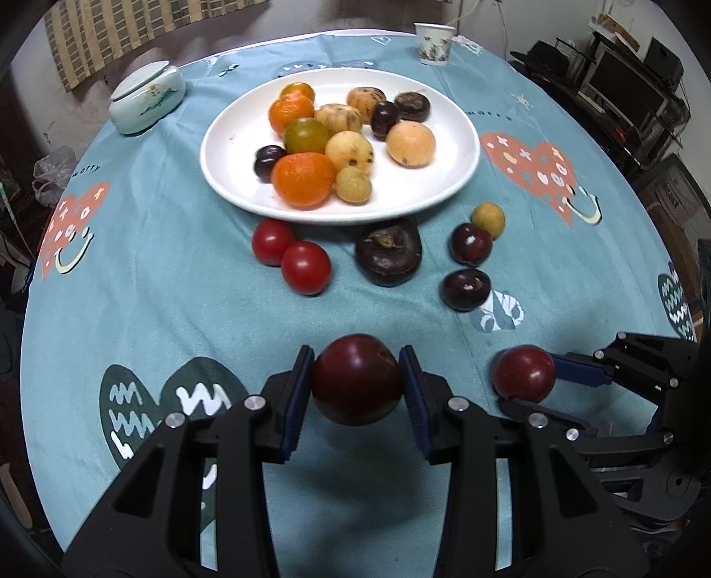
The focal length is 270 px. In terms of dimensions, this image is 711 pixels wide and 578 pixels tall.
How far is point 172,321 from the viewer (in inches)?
6.20

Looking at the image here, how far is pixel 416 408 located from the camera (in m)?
0.084

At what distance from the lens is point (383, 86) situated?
26.5 centimetres

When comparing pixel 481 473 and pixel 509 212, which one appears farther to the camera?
pixel 509 212

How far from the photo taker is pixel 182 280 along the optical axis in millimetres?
172

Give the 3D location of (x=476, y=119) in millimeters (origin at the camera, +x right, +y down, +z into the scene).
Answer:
(153, -206, 277)

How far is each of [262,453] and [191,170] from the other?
261 millimetres

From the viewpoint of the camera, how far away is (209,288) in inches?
6.70

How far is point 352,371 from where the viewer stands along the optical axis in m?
0.100

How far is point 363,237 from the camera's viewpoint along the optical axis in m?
0.175

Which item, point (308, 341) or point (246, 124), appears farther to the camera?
point (246, 124)

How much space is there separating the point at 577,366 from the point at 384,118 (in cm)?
24.2

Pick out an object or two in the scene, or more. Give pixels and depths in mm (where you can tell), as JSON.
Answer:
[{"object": "paper cup", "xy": [435, 45]}, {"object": "lidded pale ceramic jar", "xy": [147, 98]}, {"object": "small yellow-green fruit", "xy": [489, 219], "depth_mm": 184}, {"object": "big dark brown fruit", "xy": [389, 258], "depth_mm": 167}, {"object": "dark red plum", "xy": [357, 383], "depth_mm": 99}, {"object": "white plate", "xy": [447, 186], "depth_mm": 182}]

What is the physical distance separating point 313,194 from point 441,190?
0.087 m

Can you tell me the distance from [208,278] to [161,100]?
12.77 inches

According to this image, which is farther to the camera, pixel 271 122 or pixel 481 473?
pixel 271 122

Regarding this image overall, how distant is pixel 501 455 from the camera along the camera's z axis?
63mm

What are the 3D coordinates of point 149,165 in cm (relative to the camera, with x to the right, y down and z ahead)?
(-23.8, -13.5, 22.7)
